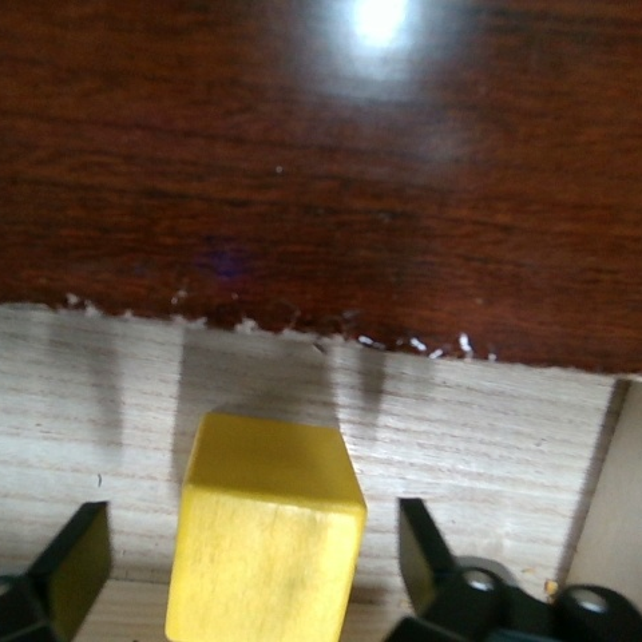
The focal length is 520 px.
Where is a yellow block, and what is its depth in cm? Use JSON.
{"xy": [272, 522], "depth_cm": 12.9}
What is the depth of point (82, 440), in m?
0.178
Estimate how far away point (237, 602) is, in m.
0.132
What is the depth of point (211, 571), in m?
0.131
